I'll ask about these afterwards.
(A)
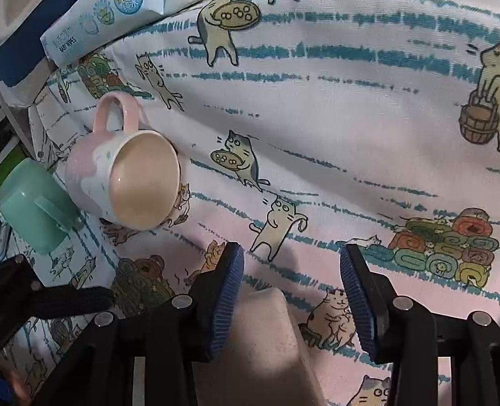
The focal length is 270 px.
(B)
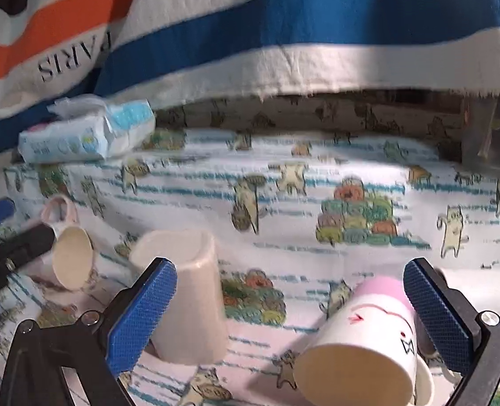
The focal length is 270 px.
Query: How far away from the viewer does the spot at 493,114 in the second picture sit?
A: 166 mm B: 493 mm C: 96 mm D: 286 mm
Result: A: 166 mm
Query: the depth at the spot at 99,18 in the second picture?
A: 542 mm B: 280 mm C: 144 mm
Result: B: 280 mm
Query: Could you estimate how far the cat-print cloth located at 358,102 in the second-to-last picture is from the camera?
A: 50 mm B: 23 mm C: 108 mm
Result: C: 108 mm
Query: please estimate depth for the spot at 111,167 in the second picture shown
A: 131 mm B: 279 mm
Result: B: 279 mm
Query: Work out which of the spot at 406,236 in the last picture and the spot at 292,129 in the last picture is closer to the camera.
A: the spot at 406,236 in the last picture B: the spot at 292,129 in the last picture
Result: A: the spot at 406,236 in the last picture
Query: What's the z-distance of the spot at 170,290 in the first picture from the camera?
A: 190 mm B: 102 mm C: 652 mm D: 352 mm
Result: A: 190 mm
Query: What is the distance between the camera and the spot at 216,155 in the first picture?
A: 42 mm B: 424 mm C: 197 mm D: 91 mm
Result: C: 197 mm
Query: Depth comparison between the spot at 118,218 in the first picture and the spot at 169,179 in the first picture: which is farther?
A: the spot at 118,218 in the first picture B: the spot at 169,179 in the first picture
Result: B: the spot at 169,179 in the first picture
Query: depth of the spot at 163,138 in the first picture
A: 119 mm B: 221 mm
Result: B: 221 mm
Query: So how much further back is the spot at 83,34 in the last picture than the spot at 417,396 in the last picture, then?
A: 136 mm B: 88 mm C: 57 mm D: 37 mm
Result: A: 136 mm
